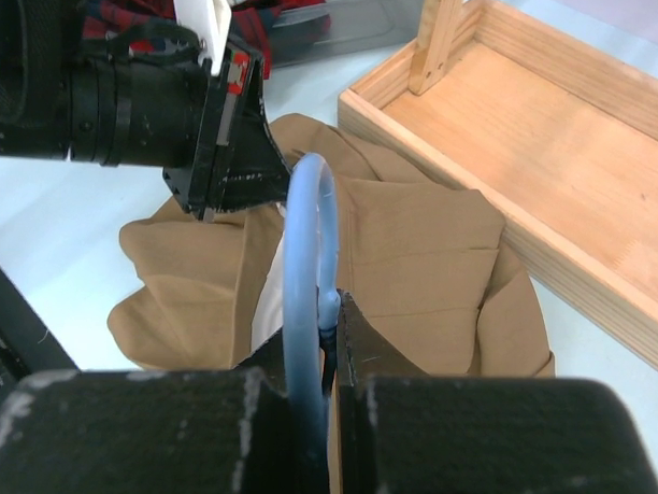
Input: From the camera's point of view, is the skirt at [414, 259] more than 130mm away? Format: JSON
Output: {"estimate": true}
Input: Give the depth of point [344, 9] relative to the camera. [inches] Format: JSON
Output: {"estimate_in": 17.4}
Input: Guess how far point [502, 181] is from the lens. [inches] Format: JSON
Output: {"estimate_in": 16.5}
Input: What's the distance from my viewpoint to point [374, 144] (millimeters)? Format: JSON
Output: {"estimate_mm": 393}
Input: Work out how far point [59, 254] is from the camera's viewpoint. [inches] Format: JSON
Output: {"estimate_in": 16.1}
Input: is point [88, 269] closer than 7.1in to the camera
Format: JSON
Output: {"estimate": false}
